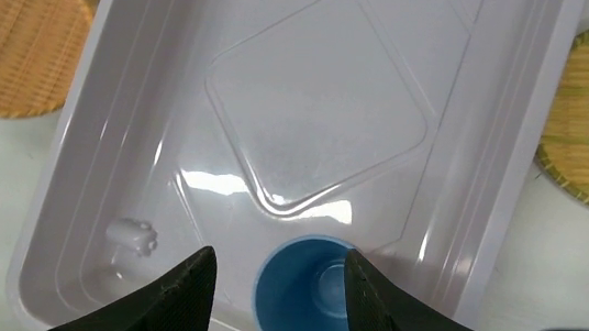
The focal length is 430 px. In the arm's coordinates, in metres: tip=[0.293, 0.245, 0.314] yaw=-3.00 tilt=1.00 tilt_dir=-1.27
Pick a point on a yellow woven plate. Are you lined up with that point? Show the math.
Yellow woven plate: at (587, 151)
Spot straight below the gripper: (362, 252)
Error right in the picture: about 0.205 m
Error up in the picture: about 0.092 m
Picture right, in the arm's axes = (cos(yaw), sin(yaw)) = (cos(-3.00), sin(-3.00)) = (-0.990, -0.141)
Picture up, in the arm's axes = (-sin(yaw), cos(yaw)) = (0.141, -0.990)
Move = error right * picture right + error up * picture up = 0.205 * (-0.990, -0.141) + 0.092 * (0.141, -0.990) = (-0.190, -0.120) m
New position = tip + move = (0.293, 0.245) + (-0.190, -0.120) = (0.103, 0.125) m
Distance to move = sqrt((-0.190)^2 + (-0.120)^2) = 0.225 m
Lined up (within 0.02 m)? 0.225 >= 0.02, so no
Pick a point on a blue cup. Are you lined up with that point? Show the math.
Blue cup: at (299, 305)
Spot straight below the gripper: (362, 252)
Error right in the picture: about -0.040 m
Error up in the picture: about -0.042 m
Picture right, in the arm's axes = (cos(yaw), sin(yaw)) = (cos(-3.00), sin(-3.00)) = (-0.990, -0.141)
Picture up, in the arm's axes = (-sin(yaw), cos(yaw)) = (0.141, -0.990)
Move = error right * picture right + error up * picture up = -0.040 * (-0.990, -0.141) + (-0.042) * (0.141, -0.990) = (0.034, 0.047) m
New position = tip + move = (0.293, 0.245) + (0.034, 0.047) = (0.327, 0.292) m
Distance to move = sqrt(0.034^2 + 0.047^2) = 0.058 m
Lined up (within 0.02 m)? 0.058 >= 0.02, so no
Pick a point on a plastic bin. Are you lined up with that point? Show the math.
Plastic bin: at (271, 92)
Spot straight below the gripper: (362, 252)
Error right in the picture: about -0.096 m
Error up in the picture: about 0.171 m
Picture right, in the arm's axes = (cos(yaw), sin(yaw)) = (cos(-3.00), sin(-3.00)) = (-0.990, -0.141)
Picture up, in the arm's axes = (-sin(yaw), cos(yaw)) = (0.141, -0.990)
Move = error right * picture right + error up * picture up = -0.096 * (-0.990, -0.141) + 0.171 * (0.141, -0.990) = (0.119, -0.156) m
New position = tip + move = (0.293, 0.245) + (0.119, -0.156) = (0.412, 0.089) m
Distance to move = sqrt(0.119^2 + (-0.156)^2) = 0.196 m
Lined up (within 0.02 m)? 0.196 >= 0.02, so no
